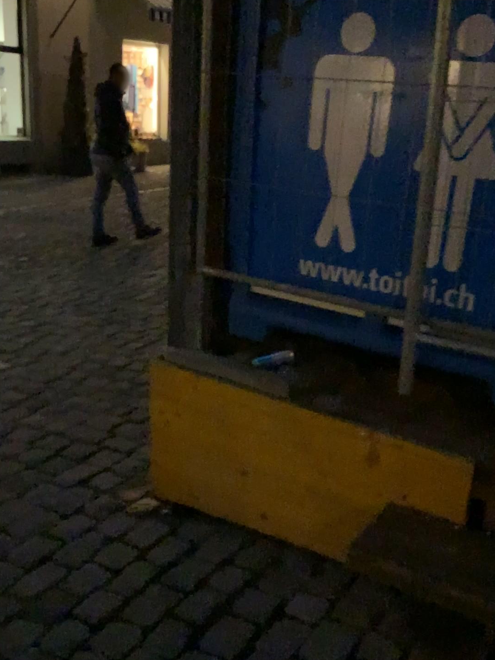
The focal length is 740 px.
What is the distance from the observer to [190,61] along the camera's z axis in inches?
86.1

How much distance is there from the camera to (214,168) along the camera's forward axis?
243cm

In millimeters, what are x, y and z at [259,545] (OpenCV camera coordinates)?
(37, 664, 2286)

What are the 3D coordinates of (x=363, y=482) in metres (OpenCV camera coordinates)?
(0.32, 0.43, 2.07)

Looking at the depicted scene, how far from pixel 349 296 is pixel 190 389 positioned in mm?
603

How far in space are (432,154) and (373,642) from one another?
125 cm

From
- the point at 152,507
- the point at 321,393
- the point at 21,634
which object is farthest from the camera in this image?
the point at 152,507

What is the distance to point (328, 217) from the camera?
7.00 ft

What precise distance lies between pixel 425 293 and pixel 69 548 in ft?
4.37

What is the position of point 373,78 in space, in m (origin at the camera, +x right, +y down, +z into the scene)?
(0.33, -0.67, 1.96)

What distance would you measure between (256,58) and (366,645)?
5.36 ft

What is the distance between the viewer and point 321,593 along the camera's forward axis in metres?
2.06

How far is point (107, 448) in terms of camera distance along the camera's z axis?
2.99 meters

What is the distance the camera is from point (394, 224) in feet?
6.65

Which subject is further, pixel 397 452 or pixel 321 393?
pixel 321 393

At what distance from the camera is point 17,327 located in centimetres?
451

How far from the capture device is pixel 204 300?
8.30 feet

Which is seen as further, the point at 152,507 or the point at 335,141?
the point at 152,507

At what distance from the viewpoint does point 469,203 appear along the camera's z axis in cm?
190

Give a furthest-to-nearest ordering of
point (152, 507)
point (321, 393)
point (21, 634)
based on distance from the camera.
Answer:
point (152, 507), point (321, 393), point (21, 634)

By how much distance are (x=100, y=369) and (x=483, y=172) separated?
2517 millimetres

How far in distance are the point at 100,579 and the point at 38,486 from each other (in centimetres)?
64
